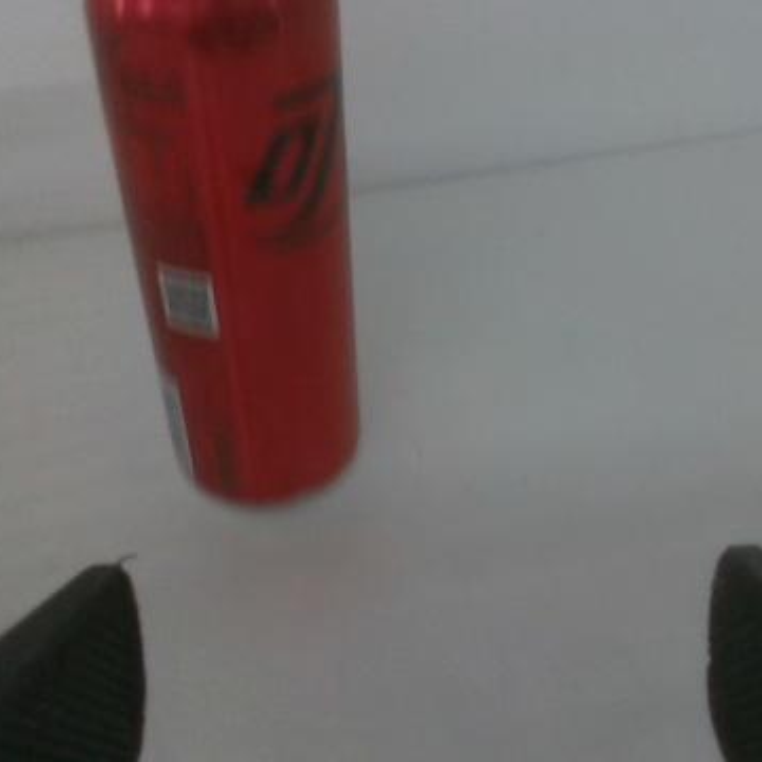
Query: In the wrist camera image, what side-to-side and up-down translation aligns the tool tip with the can @ (233, 236)? Reply in plain English.
Result: Jog 40 mm to the left and 25 mm up.
Query: How far forward, along the gripper's axis, is the can @ (233, 236) from the tips of the jaws? Reply in plain English.
Result: Around 117 mm forward.
